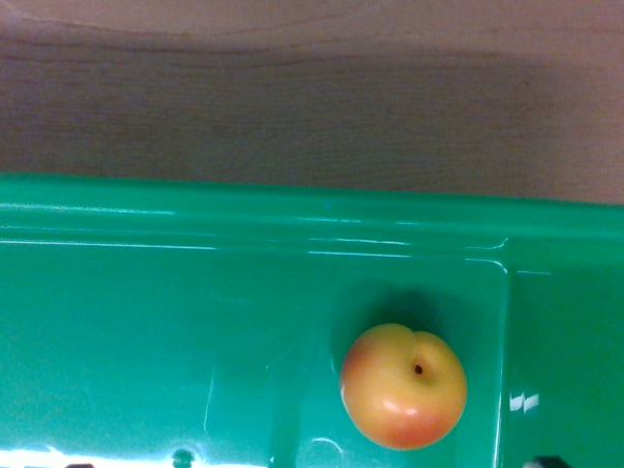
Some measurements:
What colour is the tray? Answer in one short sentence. The tray is green.
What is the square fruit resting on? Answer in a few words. The fruit is round, not square; it's on a plastic tray.
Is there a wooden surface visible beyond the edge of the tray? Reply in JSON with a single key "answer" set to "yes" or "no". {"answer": "yes"}
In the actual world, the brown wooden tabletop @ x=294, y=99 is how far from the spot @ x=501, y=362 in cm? 18.2
